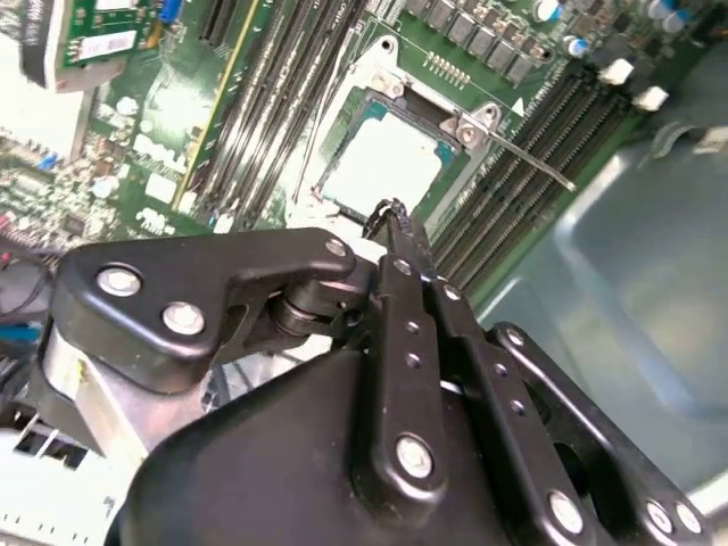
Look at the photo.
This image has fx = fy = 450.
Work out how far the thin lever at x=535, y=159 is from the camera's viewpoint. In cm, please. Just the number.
21.8

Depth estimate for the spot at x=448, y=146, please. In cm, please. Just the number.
21.2

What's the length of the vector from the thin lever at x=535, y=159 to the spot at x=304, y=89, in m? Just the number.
0.115

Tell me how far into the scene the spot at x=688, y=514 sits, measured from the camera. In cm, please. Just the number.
8.7

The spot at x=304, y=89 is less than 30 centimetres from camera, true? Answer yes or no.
Yes

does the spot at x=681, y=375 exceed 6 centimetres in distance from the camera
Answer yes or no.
Yes

